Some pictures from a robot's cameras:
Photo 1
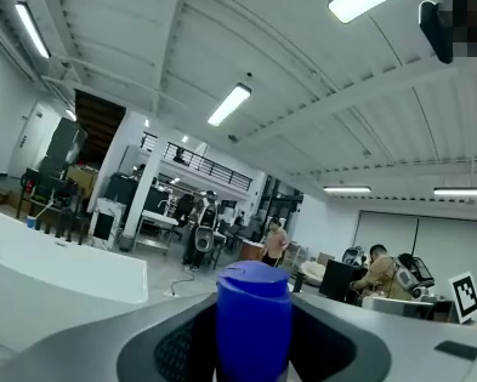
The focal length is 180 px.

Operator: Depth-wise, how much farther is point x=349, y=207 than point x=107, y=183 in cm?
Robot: about 147 centimeters
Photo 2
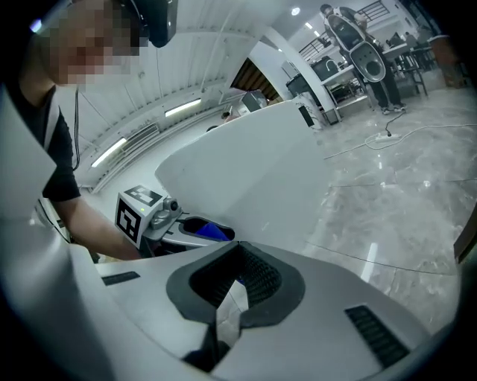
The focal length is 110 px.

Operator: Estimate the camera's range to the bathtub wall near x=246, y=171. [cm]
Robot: about 35 centimeters
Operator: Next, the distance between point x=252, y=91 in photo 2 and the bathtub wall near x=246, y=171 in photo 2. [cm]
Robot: about 404 centimeters
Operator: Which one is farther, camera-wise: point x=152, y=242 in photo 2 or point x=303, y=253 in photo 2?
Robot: point x=303, y=253 in photo 2
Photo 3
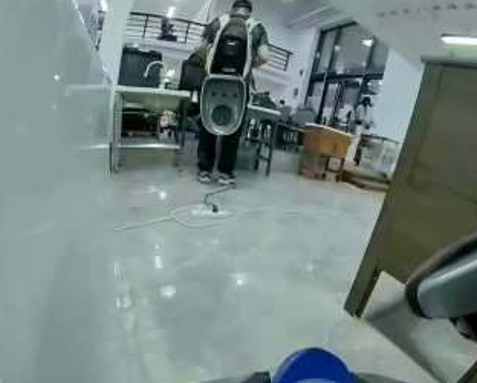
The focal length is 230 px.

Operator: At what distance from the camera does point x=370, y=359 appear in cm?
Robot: about 44 centimeters
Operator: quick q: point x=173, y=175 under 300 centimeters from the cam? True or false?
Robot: true
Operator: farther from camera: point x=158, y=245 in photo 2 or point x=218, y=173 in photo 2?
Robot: point x=218, y=173 in photo 2
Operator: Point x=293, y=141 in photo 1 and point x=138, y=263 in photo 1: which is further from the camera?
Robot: point x=293, y=141 in photo 1
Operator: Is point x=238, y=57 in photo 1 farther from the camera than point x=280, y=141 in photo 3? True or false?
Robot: false
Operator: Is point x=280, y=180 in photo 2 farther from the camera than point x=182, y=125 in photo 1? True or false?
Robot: false
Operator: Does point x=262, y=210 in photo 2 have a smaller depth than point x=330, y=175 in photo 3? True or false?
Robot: true
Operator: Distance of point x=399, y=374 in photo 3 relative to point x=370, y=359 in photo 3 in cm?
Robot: about 9 centimeters
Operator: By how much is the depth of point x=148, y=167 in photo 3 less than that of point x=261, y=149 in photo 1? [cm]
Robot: 143 centimeters
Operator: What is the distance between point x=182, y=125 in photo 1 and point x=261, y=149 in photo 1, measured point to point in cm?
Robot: about 182 centimeters
